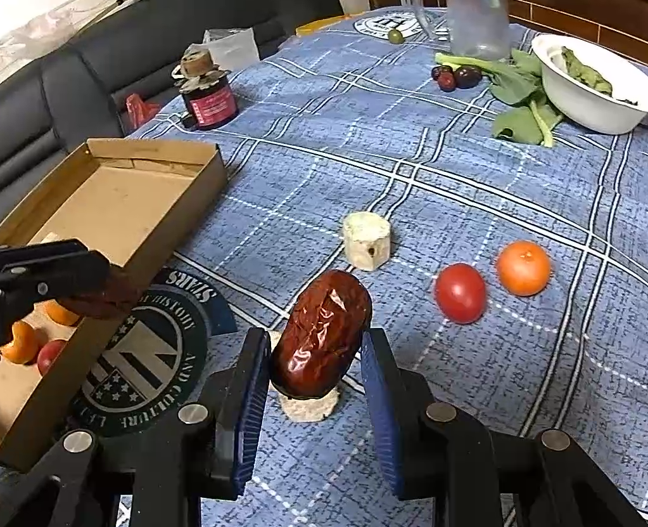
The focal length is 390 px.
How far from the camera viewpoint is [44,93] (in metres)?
0.868

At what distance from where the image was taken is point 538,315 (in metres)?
0.204

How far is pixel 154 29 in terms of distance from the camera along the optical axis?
969 millimetres

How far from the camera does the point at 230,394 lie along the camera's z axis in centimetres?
8.4

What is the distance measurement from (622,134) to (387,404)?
1.233 ft

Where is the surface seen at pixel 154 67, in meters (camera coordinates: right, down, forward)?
(-0.521, -0.595, 1.006)

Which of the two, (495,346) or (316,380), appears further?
(495,346)

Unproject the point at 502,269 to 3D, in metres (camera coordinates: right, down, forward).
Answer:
(0.105, 0.005, 0.212)

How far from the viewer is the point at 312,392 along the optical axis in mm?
112

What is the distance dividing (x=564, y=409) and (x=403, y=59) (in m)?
0.450

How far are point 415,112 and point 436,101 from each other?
36 mm

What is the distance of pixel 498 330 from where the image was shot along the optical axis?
20.5 centimetres

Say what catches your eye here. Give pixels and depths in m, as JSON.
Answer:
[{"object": "white chunk", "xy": [368, 240], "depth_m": 0.237}, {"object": "tomato", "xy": [460, 292], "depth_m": 0.200}]

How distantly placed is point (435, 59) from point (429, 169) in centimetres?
24.2

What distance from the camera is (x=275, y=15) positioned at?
112.8 cm

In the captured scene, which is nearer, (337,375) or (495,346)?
(337,375)

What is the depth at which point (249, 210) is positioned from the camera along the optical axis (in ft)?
1.015

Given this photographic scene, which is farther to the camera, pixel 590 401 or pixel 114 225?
pixel 114 225
